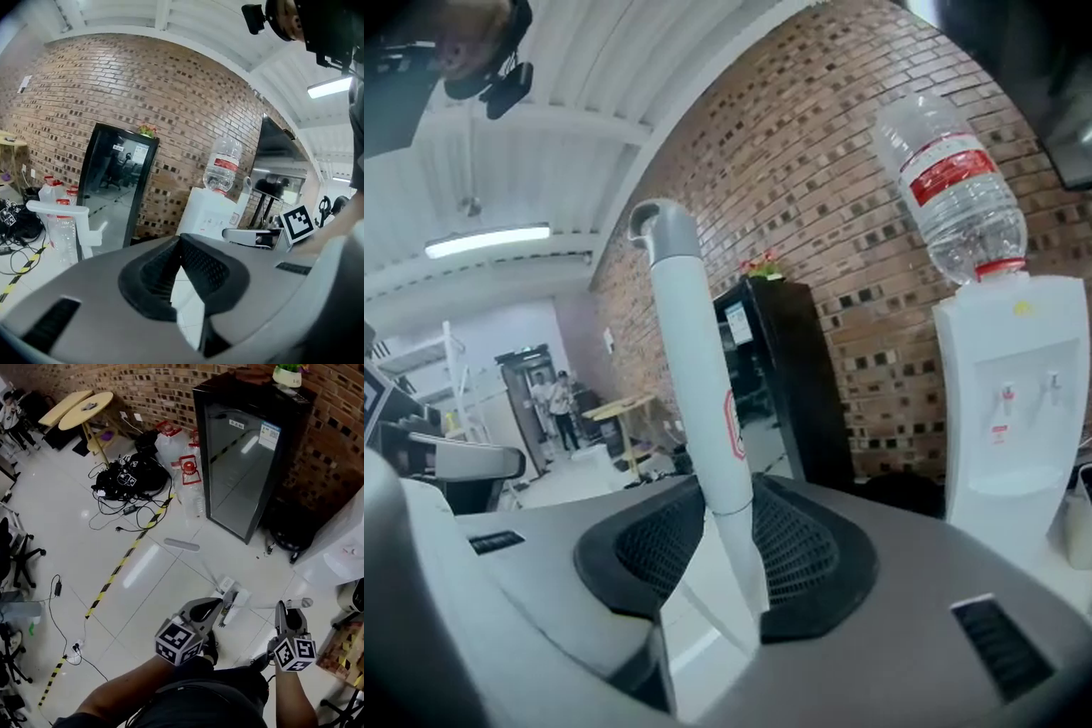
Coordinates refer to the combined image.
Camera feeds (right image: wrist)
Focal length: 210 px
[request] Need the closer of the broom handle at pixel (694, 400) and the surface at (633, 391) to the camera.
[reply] the broom handle at pixel (694, 400)
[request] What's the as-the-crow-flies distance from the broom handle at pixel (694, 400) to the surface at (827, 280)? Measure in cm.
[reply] 90.5 cm
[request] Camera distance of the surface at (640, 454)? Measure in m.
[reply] 1.970 m
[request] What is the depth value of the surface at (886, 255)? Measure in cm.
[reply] 62.3 cm
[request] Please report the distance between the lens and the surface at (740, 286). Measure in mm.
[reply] 578 mm
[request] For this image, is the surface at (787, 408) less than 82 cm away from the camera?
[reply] yep
